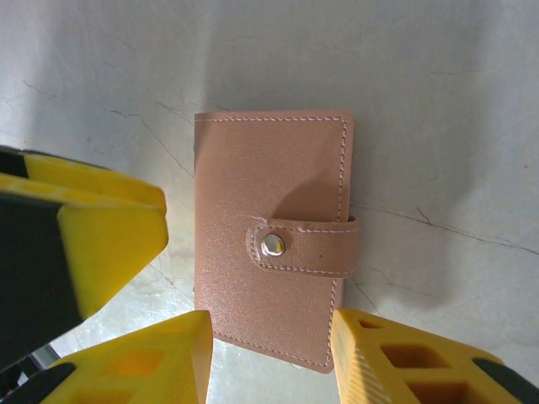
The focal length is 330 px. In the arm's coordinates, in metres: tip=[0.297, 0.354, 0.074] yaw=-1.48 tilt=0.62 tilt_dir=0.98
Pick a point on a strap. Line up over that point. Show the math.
Strap: at (318, 248)
Where the gripper would land: (322, 284)
Error right in the image ≈ 0.000 m
Error up in the image ≈ 0.015 m
Image right, in the arm's axes = (cos(yaw), sin(yaw)) = (cos(-1.48), sin(-1.48)) = (0.091, -0.996)
Image up, in the arm's axes = (-sin(yaw), cos(yaw)) = (0.996, 0.091)
Move = error right * image right + error up * image up = 0.000 * (0.091, -0.996) + 0.015 * (0.996, 0.091) = (0.015, 0.001) m
Target = tip + move = (0.297, 0.354) + (0.015, 0.001) = (0.312, 0.355) m
Distance to move = sqrt(0.015^2 + 0.001^2) = 0.015 m
Lined up before moving (within 0.02 m)? 0.015 < 0.02, so yes
